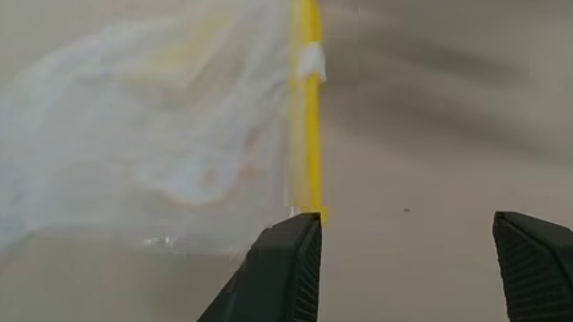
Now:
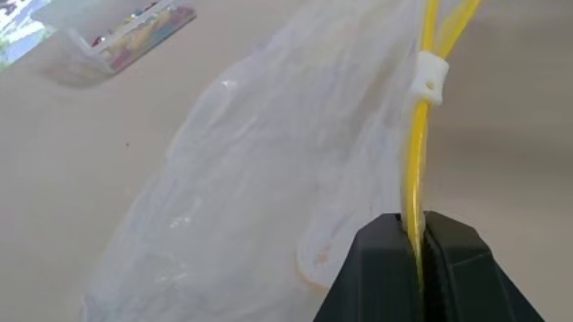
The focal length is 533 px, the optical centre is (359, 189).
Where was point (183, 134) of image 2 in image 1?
[183, 1]
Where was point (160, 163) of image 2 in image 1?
[163, 24]
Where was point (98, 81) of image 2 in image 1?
out of view
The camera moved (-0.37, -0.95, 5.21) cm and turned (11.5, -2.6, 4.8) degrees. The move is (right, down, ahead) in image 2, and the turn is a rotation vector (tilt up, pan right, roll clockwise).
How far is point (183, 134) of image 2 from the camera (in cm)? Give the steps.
Match in image 1: (183, 1)
Lens distortion: small
Without the rotation = (183, 1) rotated by (-11.5, 2.6, -4.8) degrees = (207, 130)
Shift in x = 207 − 183 = 24 px
Pixels from centre = 207 − 359 = -152 px
Depth = (focal length × move right − pixels from centre × move ahead) ÷ shift = (533 × (-0.37) − (-152) × 5.21) ÷ 24 = (-197.21 − (-791.92)) ÷ 24 = 594.71 ÷ 24 = 24.8 cm
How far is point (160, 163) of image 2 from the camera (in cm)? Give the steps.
Match in image 1: (163, 24)
Lens distortion: small
Without the rotation = (163, 24) rotated by (-11.5, 2.6, -4.8) degrees = (189, 152)
Shift in x = 189 − 160 = 29 px
Pixels from centre = 189 − 359 = -170 px
Depth = (focal length × move right − pixels from centre × move ahead) ÷ shift = (533 × (-0.37) − (-170) × 5.21) ÷ 29 = (-197.21 − (-885.7)) ÷ 29 = 688.49 ÷ 29 = 23.7 cm
